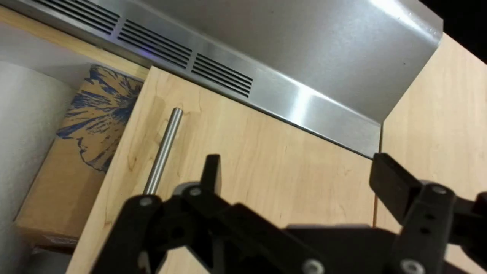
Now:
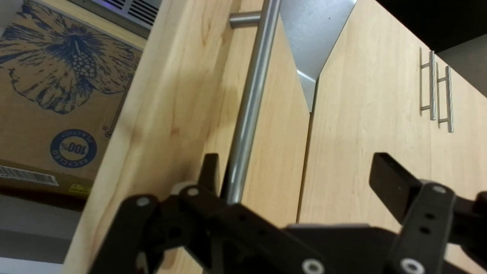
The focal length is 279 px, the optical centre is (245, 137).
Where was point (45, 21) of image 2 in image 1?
[110, 85]
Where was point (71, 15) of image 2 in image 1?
[134, 76]
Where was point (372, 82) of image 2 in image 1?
[440, 119]
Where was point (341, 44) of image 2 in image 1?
hidden
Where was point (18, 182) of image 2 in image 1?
hidden
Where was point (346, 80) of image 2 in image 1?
[412, 119]
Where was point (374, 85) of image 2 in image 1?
[442, 122]
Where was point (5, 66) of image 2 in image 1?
[73, 136]
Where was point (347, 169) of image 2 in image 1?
hidden
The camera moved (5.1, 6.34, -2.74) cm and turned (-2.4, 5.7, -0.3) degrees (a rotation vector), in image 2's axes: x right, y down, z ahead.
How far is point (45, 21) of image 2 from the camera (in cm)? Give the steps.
Match in image 1: (110, 85)
Lens distortion: small
With the camera's turn undone = (110, 85) rotated by (2.4, -5.7, 0.3) degrees = (73, 69)
Disparity in y = 69 - 21 = 48 px
Pixels from centre = 69 - 137 = -68 px
Depth = (focal length · move down - pixels from centre · move ahead) / disparity = (279 · 6.34 - (-68) · (-2.74)) / 48 = (1768.86 - 186.32) / 48 = 1582.54 / 48 = 33.0 cm
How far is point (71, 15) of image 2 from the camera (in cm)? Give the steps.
Match in image 1: (134, 76)
Lens distortion: small
With the camera's turn undone = (134, 76) rotated by (2.4, -5.7, 0.3) degrees = (99, 60)
Disparity in y = 60 - 15 = 45 px
Pixels from centre = 60 - 137 = -77 px
Depth = (focal length · move down - pixels from centre · move ahead) / disparity = (279 · 6.34 - (-77) · (-2.74)) / 45 = (1768.86 - 210.98) / 45 = 1557.88 / 45 = 34.6 cm
